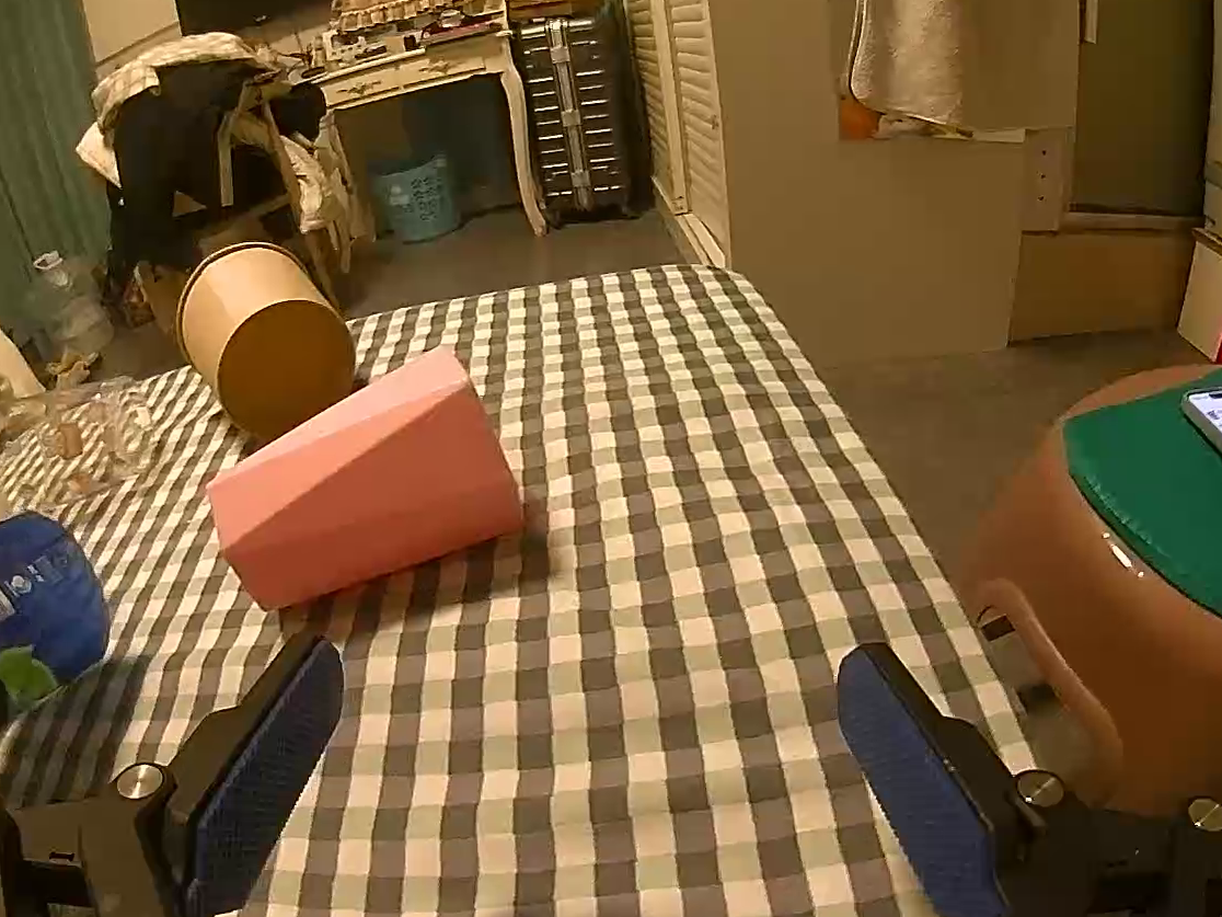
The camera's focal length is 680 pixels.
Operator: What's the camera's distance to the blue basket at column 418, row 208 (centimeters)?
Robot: 225.3 cm.
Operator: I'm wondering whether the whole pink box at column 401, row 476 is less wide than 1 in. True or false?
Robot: False.
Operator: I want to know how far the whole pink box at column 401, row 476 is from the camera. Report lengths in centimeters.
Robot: 19.9 cm.
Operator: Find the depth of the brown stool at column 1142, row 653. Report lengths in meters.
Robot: 0.216 m.
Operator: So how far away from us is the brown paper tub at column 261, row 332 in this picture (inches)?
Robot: 10.9 in.
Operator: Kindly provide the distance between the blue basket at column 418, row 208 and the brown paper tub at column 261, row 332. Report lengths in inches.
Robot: 86.5 in.
